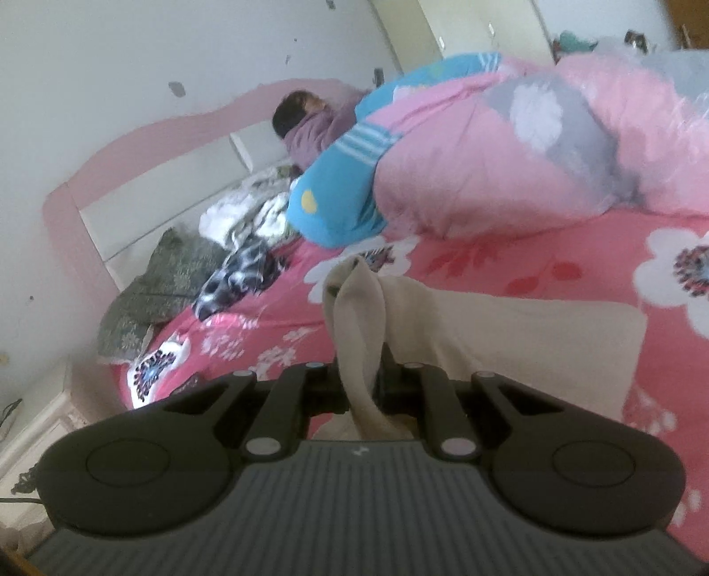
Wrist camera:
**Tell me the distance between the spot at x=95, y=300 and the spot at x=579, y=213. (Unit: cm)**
123.5 centimetres

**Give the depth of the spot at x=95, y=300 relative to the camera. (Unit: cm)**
78.5 centimetres

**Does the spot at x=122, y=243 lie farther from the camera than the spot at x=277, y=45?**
no

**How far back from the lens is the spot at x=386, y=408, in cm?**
9.2 centimetres

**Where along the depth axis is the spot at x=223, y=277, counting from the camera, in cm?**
74.4 centimetres

